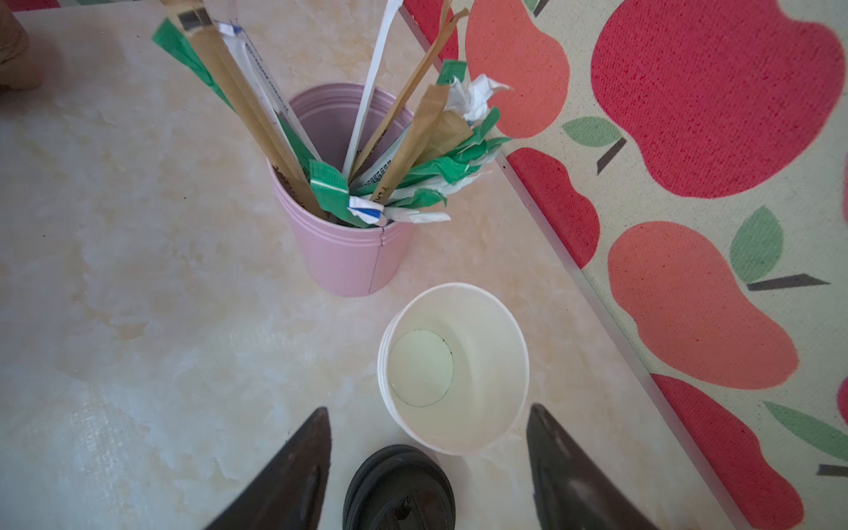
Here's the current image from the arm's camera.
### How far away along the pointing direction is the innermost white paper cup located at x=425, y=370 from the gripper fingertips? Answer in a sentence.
Only counting the approach direction, the innermost white paper cup located at x=425, y=370 is forward of the fingertip plane by 5.9 in.

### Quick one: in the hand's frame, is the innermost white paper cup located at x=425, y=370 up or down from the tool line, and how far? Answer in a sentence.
The up/down offset of the innermost white paper cup located at x=425, y=370 from the tool axis, in the gripper's own frame, is 5.6 in down.

